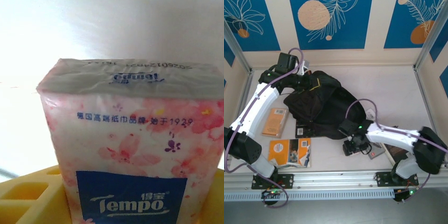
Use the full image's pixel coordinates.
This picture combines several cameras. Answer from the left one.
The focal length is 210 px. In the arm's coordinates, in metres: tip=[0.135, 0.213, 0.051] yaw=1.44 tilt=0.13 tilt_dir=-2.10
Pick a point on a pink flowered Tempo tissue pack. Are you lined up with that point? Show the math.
Pink flowered Tempo tissue pack: pixel (139, 124)
Spot straight below the gripper: (143, 122)
Gap right in the picture ≈ 0.003 m
Gap up in the picture ≈ 0.043 m
Picture right, in the arm's axes = (cos(yaw), sin(yaw)) = (cos(1.44), sin(1.44)) = (0.130, 0.991)
Picture up, in the arm's axes = (-sin(yaw), cos(yaw)) = (-0.991, 0.130)
Move = gap right × picture right + gap up × picture up = 0.003 × (0.130, 0.991) + 0.043 × (-0.991, 0.130) = (-0.042, 0.009) m
Goal = tip + move = (0.135, 0.213) + (-0.042, 0.009) = (0.093, 0.222) m
Length of the move = √((-0.042)² + 0.009²) = 0.043 m
Lined up (within 0.02 m)? 0.043 ≥ 0.02, so no
